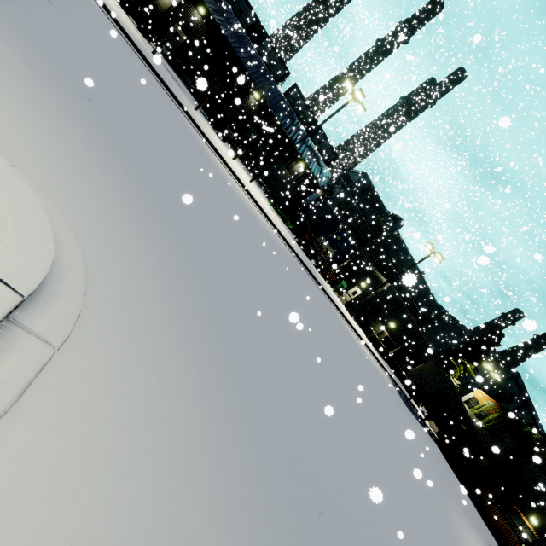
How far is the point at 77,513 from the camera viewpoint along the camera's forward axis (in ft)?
5.38

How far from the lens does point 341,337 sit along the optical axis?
50.4ft

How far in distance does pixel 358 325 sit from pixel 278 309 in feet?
75.5

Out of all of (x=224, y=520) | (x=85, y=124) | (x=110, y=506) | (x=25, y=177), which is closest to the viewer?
(x=110, y=506)

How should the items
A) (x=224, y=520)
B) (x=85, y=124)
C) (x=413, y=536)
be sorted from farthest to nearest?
(x=413, y=536) → (x=85, y=124) → (x=224, y=520)

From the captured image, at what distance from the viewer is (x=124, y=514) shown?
1.83m

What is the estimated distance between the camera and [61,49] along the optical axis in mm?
5828

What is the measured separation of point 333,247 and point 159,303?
31304 millimetres

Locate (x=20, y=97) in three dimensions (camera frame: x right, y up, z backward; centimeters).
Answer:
(-331, 230, -357)

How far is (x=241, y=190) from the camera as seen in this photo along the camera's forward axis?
1645cm

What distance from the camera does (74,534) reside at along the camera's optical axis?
5.17ft

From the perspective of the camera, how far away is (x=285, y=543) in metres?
2.88

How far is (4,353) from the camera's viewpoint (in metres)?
1.75

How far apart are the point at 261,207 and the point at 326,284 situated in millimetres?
10742

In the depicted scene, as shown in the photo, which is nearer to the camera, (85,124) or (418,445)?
(85,124)

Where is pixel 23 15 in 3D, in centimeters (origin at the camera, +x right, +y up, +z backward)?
(-476, 491, -521)

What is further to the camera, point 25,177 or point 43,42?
point 43,42

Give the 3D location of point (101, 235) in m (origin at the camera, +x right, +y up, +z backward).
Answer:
(-2.10, 0.46, -3.33)

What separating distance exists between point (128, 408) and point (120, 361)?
427mm

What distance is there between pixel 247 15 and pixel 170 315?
4088 cm

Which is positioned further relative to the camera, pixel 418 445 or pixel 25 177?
pixel 418 445

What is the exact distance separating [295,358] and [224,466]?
4.00 meters

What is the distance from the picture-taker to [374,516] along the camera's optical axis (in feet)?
16.6
